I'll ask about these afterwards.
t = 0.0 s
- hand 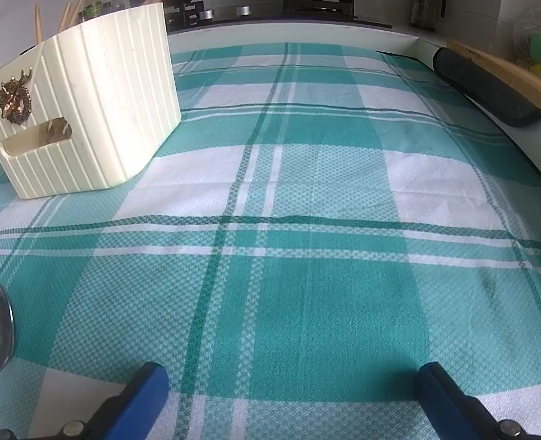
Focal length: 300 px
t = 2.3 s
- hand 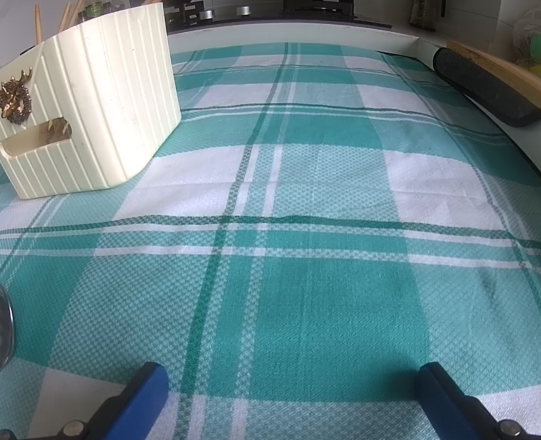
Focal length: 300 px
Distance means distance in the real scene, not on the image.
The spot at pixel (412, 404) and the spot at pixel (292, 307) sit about 6.6 centimetres from each other.
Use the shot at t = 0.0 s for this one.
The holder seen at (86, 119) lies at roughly 16.5 centimetres from the camera.
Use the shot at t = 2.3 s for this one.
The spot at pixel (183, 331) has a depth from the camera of 11.9 centimetres.
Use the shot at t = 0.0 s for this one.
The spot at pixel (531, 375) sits 8.5 centimetres from the camera.
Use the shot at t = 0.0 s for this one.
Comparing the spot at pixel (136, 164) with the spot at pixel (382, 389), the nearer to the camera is the spot at pixel (382, 389).
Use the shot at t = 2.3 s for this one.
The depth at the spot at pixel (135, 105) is 19.5 centimetres.
